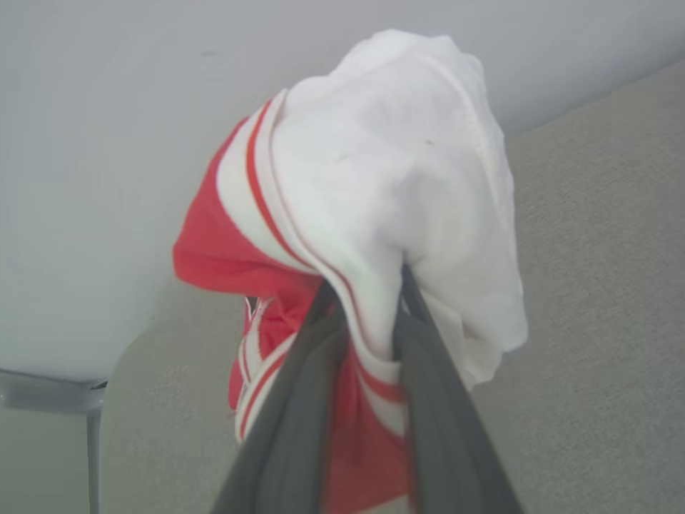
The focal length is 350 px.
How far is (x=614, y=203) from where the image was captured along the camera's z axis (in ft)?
0.974

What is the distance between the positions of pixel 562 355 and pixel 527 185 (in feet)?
0.578

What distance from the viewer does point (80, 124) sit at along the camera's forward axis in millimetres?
353

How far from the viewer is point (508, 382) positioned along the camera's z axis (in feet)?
0.842

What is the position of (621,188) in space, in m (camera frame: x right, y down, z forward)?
(0.267, -0.065, 0.303)

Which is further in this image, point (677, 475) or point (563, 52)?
point (563, 52)

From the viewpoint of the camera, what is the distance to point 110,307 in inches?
22.97

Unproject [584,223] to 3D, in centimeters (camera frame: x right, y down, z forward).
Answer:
(22.2, -3.0, 29.7)

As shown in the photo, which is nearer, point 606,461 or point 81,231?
point 606,461

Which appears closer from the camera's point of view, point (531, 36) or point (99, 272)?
point (531, 36)

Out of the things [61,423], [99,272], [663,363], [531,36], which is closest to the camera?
[663,363]

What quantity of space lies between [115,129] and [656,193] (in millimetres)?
530

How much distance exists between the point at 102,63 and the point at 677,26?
2.472 feet

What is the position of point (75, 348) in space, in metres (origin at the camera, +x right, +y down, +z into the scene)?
(-0.463, 0.160, 0.649)

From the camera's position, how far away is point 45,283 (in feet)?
1.652

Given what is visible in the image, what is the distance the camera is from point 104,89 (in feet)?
1.099

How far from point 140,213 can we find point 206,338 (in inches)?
7.75

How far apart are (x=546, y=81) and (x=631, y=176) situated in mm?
241

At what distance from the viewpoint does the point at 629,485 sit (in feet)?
0.675

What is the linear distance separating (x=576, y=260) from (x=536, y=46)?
31.6cm

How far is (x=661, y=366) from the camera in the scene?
22.7 centimetres

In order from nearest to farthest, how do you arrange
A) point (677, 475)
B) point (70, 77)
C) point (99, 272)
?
point (677, 475) < point (70, 77) < point (99, 272)

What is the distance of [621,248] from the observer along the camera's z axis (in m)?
0.275
